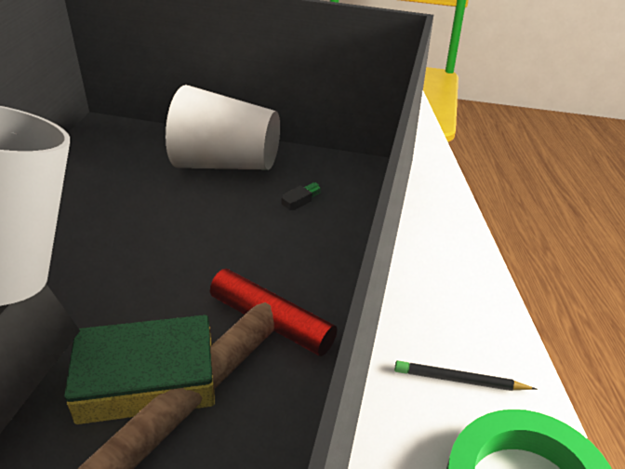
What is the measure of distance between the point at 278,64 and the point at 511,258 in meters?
1.52

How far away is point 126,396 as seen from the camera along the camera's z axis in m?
0.45

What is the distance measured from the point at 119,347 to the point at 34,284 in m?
0.09

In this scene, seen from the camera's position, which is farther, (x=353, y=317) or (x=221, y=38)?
(x=221, y=38)

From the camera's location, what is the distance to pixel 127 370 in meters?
0.45

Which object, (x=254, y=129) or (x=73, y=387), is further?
(x=254, y=129)

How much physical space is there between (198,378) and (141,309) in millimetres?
118

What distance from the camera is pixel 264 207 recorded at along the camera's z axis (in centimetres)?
65.4

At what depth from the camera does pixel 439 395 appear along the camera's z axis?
48.5 cm

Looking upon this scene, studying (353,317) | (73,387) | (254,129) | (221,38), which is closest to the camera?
(353,317)

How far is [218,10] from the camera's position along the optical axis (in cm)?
67.2

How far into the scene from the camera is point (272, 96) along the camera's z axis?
2.360 feet

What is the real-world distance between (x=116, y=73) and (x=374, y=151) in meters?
0.31

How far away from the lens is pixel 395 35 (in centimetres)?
64.3

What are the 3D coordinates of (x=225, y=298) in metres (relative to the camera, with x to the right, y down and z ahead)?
(-0.071, 0.052, 0.533)

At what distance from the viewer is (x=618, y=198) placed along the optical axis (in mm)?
2306

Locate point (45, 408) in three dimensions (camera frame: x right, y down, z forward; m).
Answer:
(-0.190, 0.123, 0.468)

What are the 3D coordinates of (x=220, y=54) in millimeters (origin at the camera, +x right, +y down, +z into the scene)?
(-99, -195, 702)

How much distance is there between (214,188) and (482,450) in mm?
383

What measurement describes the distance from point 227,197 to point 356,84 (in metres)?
0.18

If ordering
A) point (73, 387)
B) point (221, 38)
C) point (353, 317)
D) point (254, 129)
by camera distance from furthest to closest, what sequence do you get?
point (221, 38) > point (254, 129) > point (73, 387) > point (353, 317)

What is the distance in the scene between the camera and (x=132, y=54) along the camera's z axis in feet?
2.39
